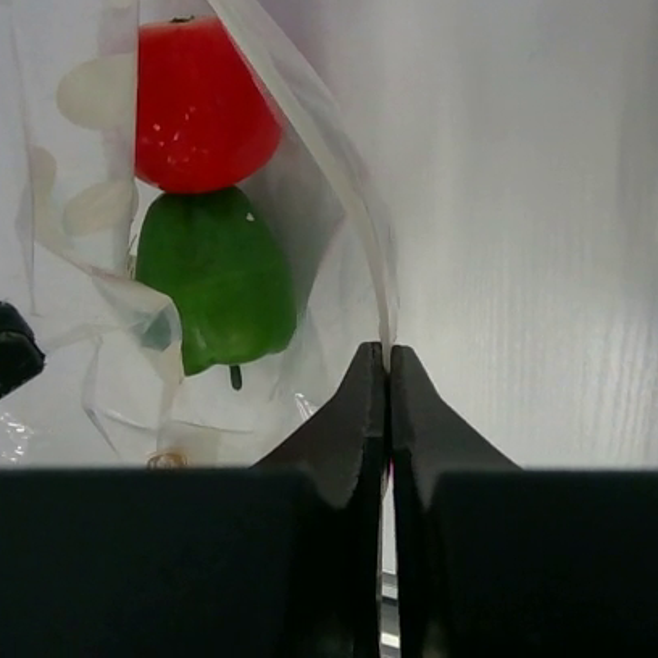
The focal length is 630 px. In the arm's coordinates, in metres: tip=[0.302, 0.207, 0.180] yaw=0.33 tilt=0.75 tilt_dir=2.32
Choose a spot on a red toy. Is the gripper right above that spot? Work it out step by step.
Red toy: pixel (204, 104)
Going straight down, the gripper lands at: (517, 251)
Offset right in the image ≈ -0.119 m
Offset up in the image ≈ 0.068 m
Image right, in the arm's axes = (cos(yaw), sin(yaw)) = (cos(0.33), sin(0.33)) = (0.946, 0.324)
Image up, in the arm's axes = (-sin(yaw), cos(yaw)) = (-0.324, 0.946)
Move = offset right × image right + offset up × image up = -0.119 × (0.946, 0.324) + 0.068 × (-0.324, 0.946) = (-0.135, 0.026) m
New position = tip + move = (0.302, 0.207) + (-0.135, 0.026) = (0.167, 0.233) m
Length of the move = √((-0.135)² + 0.026²) = 0.137 m
Lined up (within 0.02 m)? 0.137 ≥ 0.02, so no
